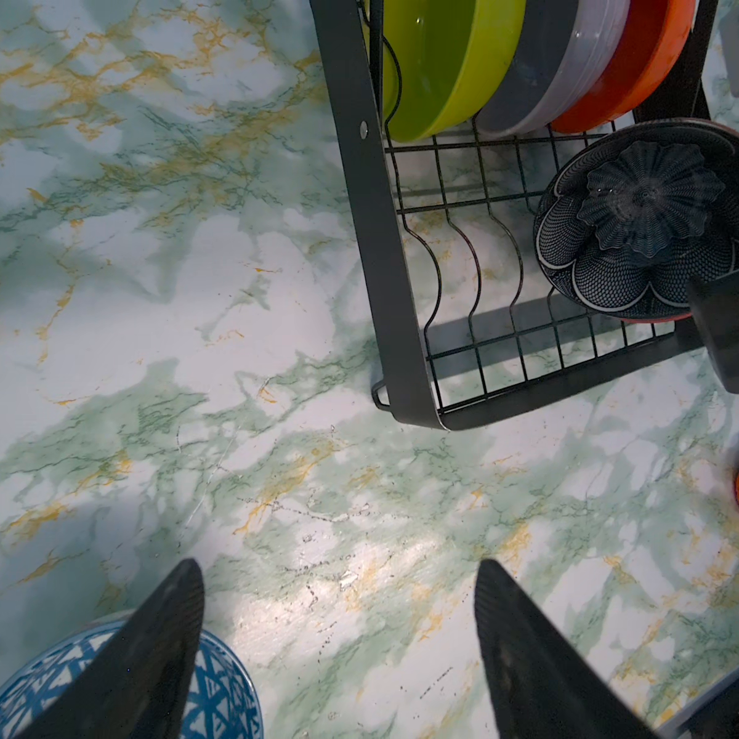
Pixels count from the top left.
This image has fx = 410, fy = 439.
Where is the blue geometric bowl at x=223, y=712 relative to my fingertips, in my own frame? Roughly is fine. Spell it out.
Forty-eight millimetres to the left, one hundred thirty-one millimetres down, thirty-four millimetres forward.
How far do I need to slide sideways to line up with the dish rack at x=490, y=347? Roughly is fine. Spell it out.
One hundred twenty millimetres to the right.
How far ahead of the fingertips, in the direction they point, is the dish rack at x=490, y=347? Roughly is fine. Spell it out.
Two hundred fifteen millimetres.
